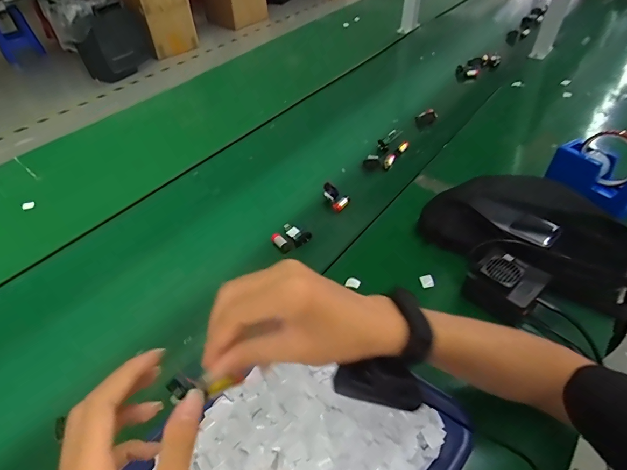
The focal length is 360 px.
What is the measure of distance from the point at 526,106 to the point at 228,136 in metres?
0.859

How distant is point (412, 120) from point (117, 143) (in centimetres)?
81.2

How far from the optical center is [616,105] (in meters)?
0.897

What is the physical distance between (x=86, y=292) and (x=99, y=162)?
46.3 centimetres

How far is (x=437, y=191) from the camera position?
0.704m

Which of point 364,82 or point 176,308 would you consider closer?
point 176,308

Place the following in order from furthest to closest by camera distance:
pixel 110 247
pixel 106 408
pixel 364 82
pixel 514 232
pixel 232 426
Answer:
pixel 364 82, pixel 110 247, pixel 514 232, pixel 232 426, pixel 106 408

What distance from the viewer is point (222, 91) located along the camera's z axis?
1032 millimetres

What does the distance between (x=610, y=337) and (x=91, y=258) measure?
2.743 feet

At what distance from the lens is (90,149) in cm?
97.1

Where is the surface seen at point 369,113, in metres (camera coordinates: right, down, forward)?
(0.131, -0.292, 0.873)

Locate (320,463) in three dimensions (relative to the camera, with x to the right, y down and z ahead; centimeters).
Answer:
(0.6, 22.8, 36.1)

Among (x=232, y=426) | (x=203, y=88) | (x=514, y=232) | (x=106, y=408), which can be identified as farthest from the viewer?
(x=203, y=88)

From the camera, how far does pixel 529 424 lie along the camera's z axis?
1.177 feet

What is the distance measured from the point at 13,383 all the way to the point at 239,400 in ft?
1.334

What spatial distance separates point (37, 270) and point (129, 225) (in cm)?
17.3

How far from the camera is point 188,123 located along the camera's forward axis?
1.070 meters

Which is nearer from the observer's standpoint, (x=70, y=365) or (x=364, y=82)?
(x=70, y=365)

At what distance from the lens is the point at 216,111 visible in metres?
1.059

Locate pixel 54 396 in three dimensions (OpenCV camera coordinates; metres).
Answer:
(-0.428, 0.266, 0.574)

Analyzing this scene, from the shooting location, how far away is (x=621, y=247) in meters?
0.535

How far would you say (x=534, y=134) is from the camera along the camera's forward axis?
1.112 m

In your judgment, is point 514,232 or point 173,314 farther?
point 173,314
